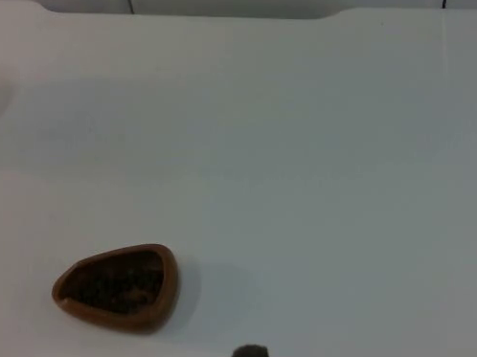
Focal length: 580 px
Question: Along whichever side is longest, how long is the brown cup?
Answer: 97 mm

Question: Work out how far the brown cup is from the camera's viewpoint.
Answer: 466 mm

